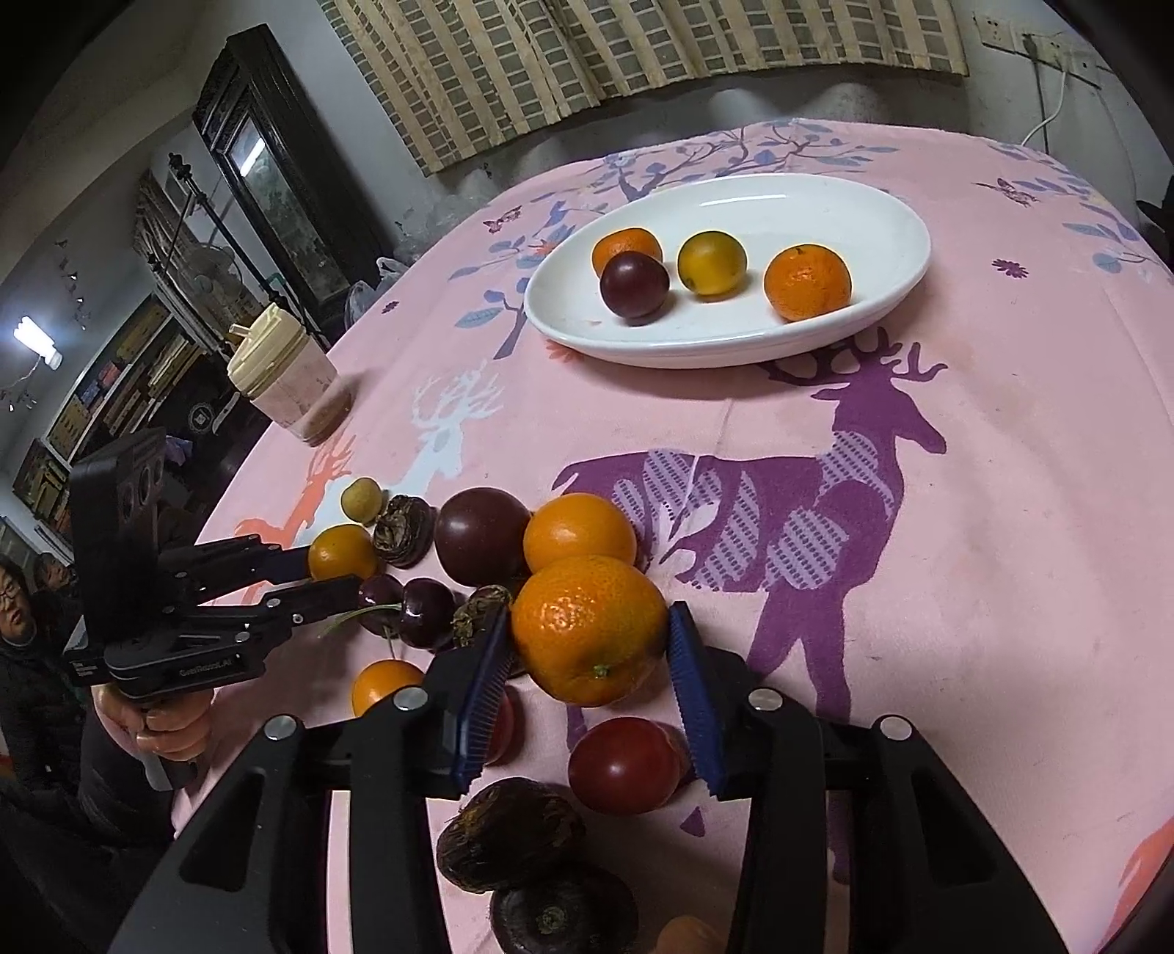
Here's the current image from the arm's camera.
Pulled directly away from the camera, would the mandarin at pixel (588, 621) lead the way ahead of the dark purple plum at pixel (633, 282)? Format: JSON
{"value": "no"}
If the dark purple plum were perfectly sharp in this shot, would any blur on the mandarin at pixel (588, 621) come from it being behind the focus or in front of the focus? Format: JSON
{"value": "in front of the focus"}
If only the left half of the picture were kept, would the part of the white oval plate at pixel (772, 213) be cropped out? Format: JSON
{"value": "yes"}
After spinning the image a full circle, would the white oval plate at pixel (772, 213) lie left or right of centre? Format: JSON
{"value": "right"}
